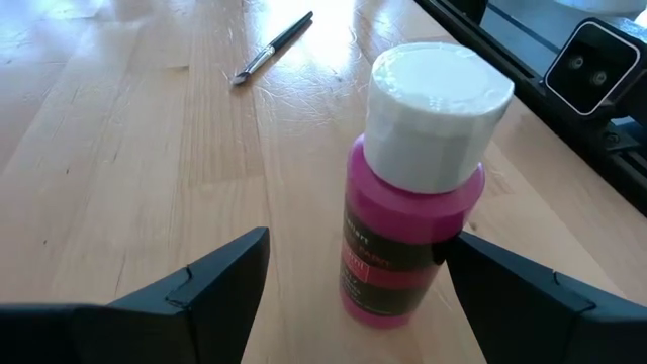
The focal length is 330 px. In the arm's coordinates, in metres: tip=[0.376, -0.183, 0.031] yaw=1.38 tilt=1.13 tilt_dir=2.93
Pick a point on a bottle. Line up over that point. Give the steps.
Bottle: at (414, 182)
Spot straight below the gripper: (357, 242)
Offset right in the picture ≈ 0.007 m
Offset up in the picture ≈ -0.014 m (measured parallel to the ground, though from here the point appears above the landing spot)
Picture right, in the arm's axes = (cos(yaw), sin(yaw)) = (cos(1.38), sin(1.38)) = (0.190, 0.982)
Picture up, in the arm's axes = (-sin(yaw), cos(yaw)) = (-0.982, 0.190)
Move = offset right * picture right + offset up * picture up = 0.007 * (0.190, 0.982) + (-0.014) * (-0.982, 0.190) = (0.015, 0.004) m
Goal = tip + move = (0.376, -0.183) + (0.015, 0.004) = (0.391, -0.179) m
Length of the move = sqrt(0.015^2 + 0.004^2) = 0.016 m
Lined up already (within 0.02 m)? 0.016 < 0.02, so yes
